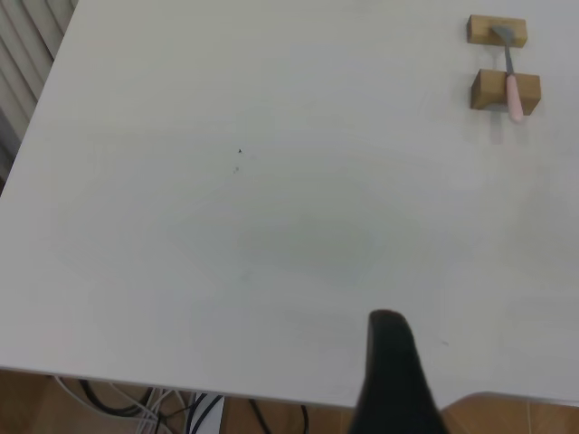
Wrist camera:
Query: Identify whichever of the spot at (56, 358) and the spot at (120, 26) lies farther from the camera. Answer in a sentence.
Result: The farther one is the spot at (120, 26).
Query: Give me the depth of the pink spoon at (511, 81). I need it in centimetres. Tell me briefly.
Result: Looks like 55.1cm.
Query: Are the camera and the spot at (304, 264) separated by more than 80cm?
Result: No.
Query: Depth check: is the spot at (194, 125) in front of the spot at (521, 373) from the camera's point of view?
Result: No.
